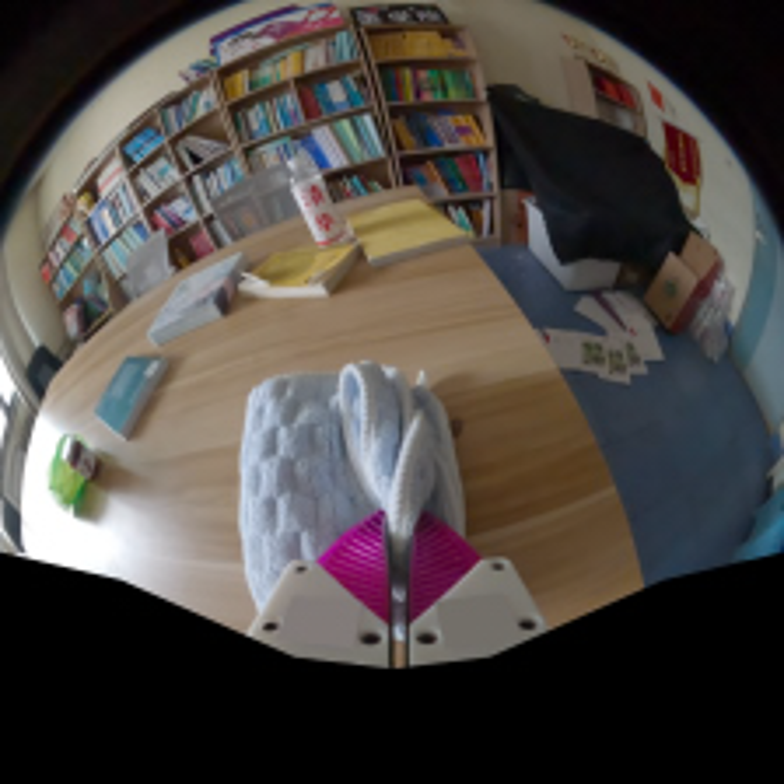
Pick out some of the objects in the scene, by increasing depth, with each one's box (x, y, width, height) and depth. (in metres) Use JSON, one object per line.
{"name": "yellow book", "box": [238, 242, 122, 56], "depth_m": 0.489}
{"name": "gray book", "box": [147, 252, 98, 94], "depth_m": 0.493}
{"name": "white plastic bottle", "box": [287, 147, 67, 101], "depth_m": 0.510}
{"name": "yellow book", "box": [346, 200, 126, 66], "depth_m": 0.530}
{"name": "yellow book", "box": [392, 119, 24, 31], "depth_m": 1.282}
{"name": "cardboard box", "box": [525, 200, 95, 90], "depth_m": 1.322}
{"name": "wooden bookshelf", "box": [217, 24, 179, 165], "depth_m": 1.476}

